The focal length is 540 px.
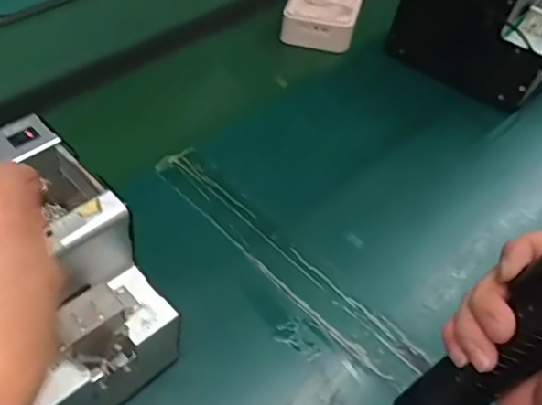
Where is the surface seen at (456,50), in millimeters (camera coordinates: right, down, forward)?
(218, -182, 696)

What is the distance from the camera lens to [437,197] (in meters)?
0.686

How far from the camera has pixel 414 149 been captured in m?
0.702

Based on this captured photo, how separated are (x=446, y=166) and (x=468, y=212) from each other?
61 mm

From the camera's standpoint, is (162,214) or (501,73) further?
(501,73)

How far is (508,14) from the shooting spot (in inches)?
25.62

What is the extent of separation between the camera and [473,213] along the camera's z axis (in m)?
0.678

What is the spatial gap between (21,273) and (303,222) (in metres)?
0.544

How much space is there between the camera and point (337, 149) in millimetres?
710

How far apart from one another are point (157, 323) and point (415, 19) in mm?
521

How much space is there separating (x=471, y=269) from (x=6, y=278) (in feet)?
1.489

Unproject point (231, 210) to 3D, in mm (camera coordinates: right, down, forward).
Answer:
(-42, 9, 552)

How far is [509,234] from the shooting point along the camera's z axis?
1.920 feet

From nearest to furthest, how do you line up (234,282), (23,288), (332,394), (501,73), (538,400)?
(23,288)
(538,400)
(332,394)
(234,282)
(501,73)

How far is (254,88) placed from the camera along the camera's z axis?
0.724 m

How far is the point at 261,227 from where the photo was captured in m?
0.544

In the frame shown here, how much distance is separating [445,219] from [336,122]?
0.582 feet

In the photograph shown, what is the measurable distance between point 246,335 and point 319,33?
18.42 inches

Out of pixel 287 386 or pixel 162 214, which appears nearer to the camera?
pixel 287 386

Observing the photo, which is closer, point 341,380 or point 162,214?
point 341,380

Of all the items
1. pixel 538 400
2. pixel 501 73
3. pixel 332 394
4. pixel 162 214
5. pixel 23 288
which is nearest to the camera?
pixel 23 288

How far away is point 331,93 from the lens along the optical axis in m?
0.724

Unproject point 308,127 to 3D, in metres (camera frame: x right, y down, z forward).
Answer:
(0.045, -0.097, 0.718)
